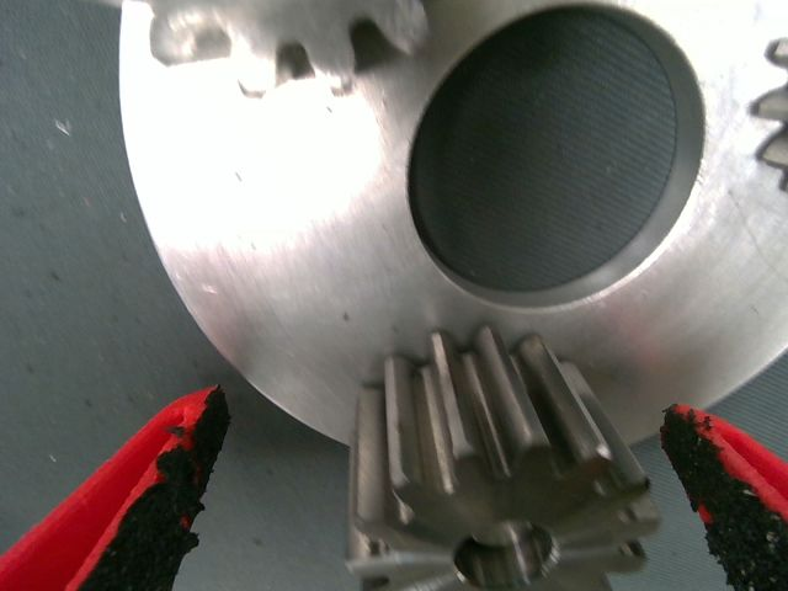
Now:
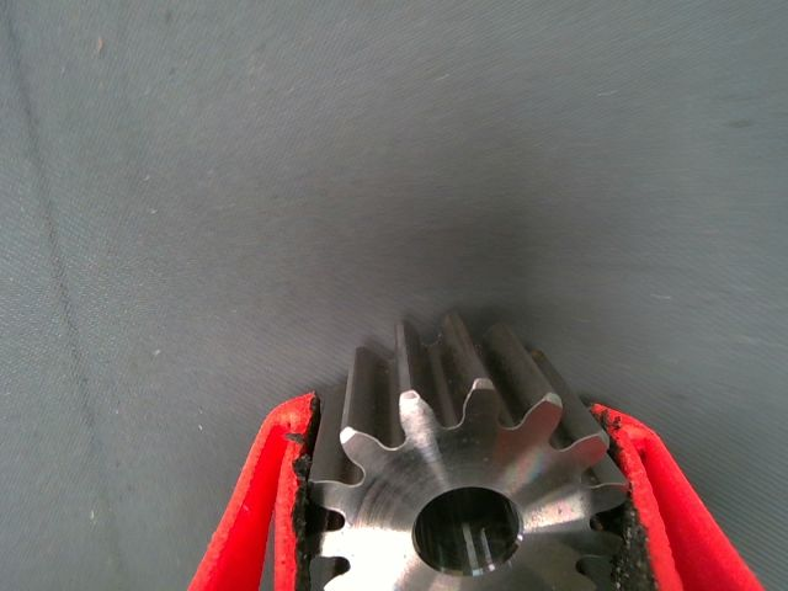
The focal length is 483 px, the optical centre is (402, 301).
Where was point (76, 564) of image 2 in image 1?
out of view
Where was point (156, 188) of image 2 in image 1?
out of view
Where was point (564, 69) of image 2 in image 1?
out of view
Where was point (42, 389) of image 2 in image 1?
out of view
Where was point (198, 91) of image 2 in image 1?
out of view
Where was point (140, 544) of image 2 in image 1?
out of view
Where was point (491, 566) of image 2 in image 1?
moved
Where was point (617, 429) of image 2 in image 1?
on the gripper
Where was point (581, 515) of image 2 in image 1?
moved
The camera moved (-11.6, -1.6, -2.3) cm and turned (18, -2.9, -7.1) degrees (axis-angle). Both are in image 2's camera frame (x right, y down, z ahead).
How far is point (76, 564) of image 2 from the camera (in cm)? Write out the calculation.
Same point in image 1: out of view, so can't triangulate
Estimated depth ≈ 12.1 cm
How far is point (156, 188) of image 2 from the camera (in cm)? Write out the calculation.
Same point in image 1: out of view, so can't triangulate
Estimated depth ≈ 10.2 cm
